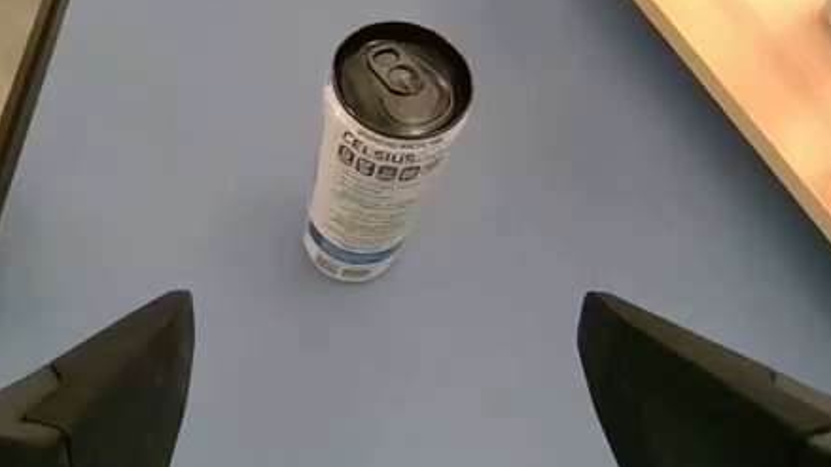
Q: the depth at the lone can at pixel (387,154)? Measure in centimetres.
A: That's 23.0 centimetres.
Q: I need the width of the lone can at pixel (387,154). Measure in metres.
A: Maybe 0.048 metres.
